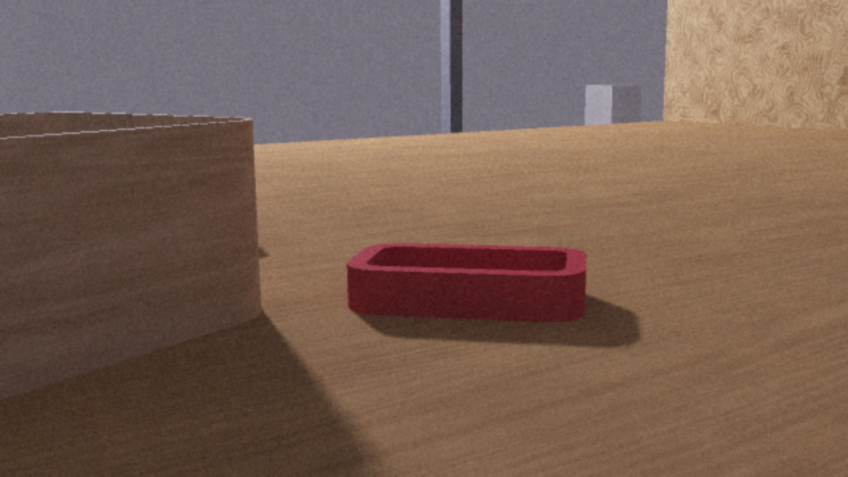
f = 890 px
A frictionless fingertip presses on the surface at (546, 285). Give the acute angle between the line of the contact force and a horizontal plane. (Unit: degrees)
0
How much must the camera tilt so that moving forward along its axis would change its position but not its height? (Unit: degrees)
11
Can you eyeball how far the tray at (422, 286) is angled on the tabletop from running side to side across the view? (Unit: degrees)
11
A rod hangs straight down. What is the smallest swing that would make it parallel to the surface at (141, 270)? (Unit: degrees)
0
